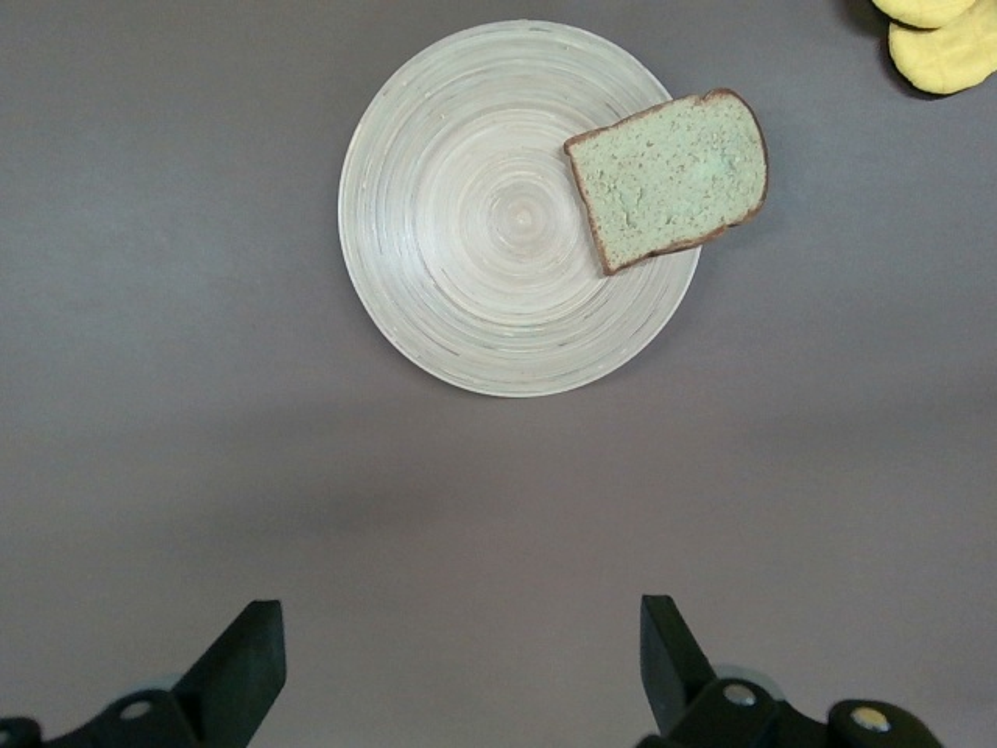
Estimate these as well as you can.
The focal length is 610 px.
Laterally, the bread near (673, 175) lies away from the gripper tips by 5.7 in right.
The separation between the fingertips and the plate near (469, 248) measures 16.0 in.
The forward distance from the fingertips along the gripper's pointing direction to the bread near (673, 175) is 13.1 in.
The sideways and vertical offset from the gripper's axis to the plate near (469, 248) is 0.8 in left and 5.7 in up.
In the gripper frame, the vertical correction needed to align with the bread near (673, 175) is 7.7 in up.
